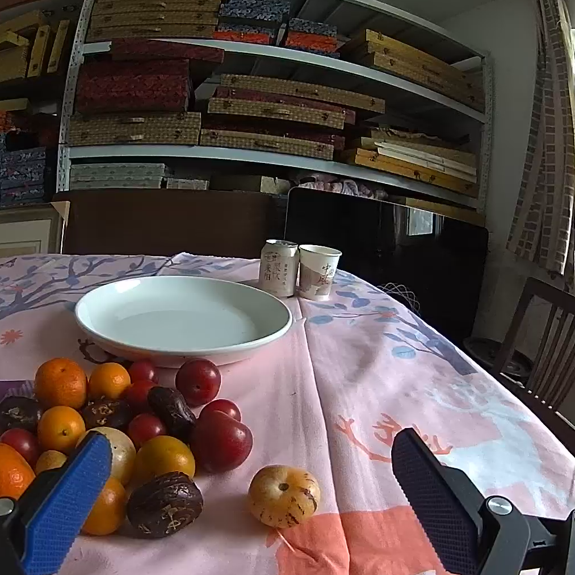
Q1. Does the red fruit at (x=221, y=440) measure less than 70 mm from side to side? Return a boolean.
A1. True

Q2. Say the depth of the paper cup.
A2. Roughly 547 mm

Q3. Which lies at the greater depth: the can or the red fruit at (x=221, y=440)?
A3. The can

